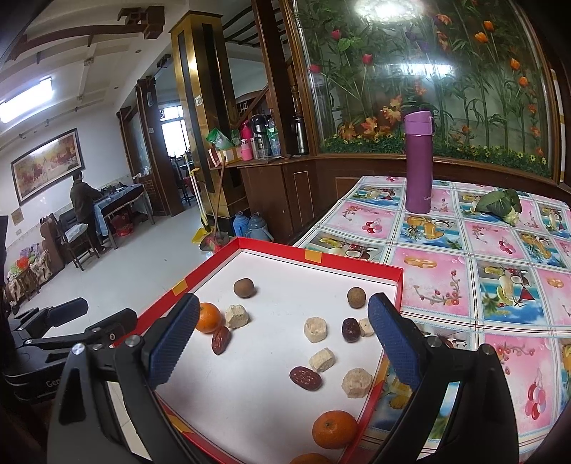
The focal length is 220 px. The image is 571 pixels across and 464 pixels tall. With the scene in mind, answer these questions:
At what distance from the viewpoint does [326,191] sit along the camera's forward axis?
153.2 centimetres

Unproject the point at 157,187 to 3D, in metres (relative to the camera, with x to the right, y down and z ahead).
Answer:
(-2.144, -0.821, 3.258)

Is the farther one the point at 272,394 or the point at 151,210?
the point at 151,210

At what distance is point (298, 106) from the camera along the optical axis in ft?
4.89

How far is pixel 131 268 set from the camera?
2.04 metres

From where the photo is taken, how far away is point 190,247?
2230 millimetres

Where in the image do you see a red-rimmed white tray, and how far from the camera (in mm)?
[281, 247], 324 mm

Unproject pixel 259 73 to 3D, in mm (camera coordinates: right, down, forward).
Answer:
(-468, -3331, 3602)

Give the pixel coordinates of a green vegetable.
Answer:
(499,203)

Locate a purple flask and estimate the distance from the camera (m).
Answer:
[418, 162], 0.372 m

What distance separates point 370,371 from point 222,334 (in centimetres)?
15.1

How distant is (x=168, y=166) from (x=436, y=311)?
3906 mm

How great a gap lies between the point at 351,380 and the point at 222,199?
2128 mm

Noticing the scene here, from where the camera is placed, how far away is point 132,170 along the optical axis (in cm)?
376.1

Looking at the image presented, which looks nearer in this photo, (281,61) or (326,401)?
(326,401)

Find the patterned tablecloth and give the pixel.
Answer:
(499, 271)

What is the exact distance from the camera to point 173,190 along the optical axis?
3400mm

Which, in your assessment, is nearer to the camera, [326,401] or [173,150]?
[326,401]

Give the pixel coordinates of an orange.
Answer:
[334, 428]

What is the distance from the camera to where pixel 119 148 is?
347.6 centimetres

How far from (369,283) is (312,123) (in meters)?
1.39

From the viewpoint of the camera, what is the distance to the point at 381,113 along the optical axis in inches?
42.86
